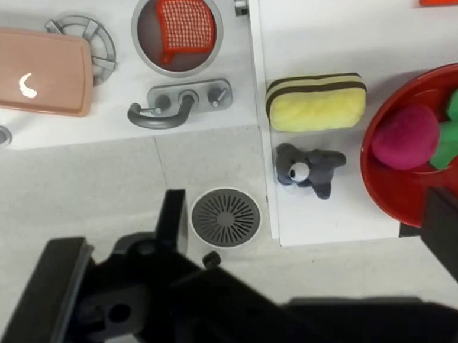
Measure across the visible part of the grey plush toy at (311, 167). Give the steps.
True size ≈ 5.7 cm
Opposite edges: (277, 155), (333, 176)
Size in pixels = √((333 − 277)² + (176 − 155)²) = 60 px
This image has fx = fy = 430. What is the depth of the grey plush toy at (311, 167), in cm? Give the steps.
Depth = focal length × true size ÷ size in pixels = 430 × 5.7 ÷ 60 = 40.9 cm
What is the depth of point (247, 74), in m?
0.79
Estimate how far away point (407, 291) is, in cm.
149.4
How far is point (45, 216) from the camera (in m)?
1.44
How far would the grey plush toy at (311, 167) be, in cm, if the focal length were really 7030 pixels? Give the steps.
Depth = focal length × true size ÷ size in pixels = 7030 × 5.7 ÷ 60 = 667.9 cm
